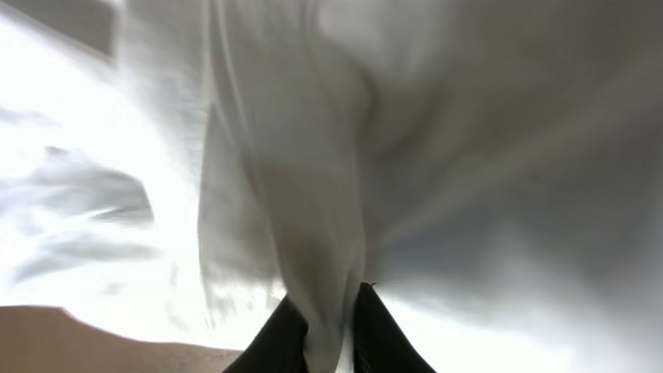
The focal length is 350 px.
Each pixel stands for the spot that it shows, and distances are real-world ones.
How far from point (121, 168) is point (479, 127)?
0.323ft

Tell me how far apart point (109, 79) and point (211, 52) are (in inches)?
1.04

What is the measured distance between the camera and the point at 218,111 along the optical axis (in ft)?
0.295

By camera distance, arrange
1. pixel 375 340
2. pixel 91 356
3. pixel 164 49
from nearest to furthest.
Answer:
pixel 375 340 → pixel 164 49 → pixel 91 356

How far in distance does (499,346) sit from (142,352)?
13.7 centimetres

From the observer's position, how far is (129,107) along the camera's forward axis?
0.291 feet

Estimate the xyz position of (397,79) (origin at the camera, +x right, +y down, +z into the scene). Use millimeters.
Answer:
(17, -27, 88)

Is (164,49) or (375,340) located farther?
(164,49)

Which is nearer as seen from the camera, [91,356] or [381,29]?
[381,29]

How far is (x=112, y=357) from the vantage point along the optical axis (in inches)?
5.64

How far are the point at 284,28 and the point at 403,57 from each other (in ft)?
0.100

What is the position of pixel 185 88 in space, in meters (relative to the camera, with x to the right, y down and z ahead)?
(-0.037, -0.025, 0.088)

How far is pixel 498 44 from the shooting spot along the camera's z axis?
3.46 inches

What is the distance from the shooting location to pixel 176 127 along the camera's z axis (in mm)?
91

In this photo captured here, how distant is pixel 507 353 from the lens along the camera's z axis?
4.62 inches

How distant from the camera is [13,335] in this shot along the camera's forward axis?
0.141 metres

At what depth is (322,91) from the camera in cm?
8.9

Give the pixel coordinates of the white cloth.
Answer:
(334, 260)
